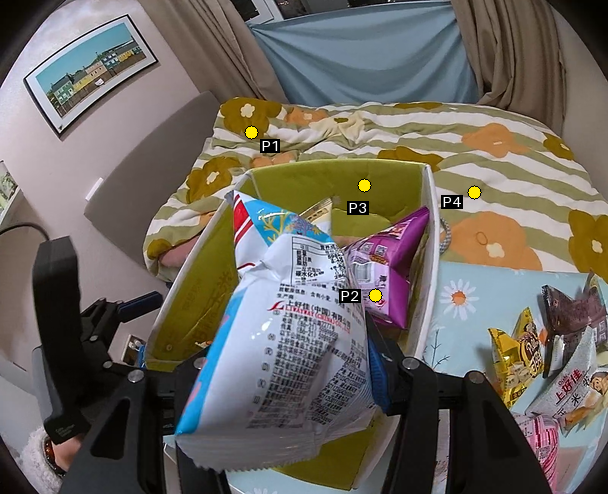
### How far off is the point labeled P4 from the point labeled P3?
The point labeled P3 and the point labeled P4 sit about 46.9cm from each other.

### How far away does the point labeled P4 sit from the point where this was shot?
The depth at the point labeled P4 is 50.7cm.

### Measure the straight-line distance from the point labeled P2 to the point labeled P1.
The distance separating the point labeled P2 and the point labeled P1 is roughly 103.0cm.

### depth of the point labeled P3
Relative to the camera, the point labeled P3 sits at a depth of 27.8cm.

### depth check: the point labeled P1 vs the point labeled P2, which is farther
Of the two, the point labeled P1 and the point labeled P2, the farther is the point labeled P1.

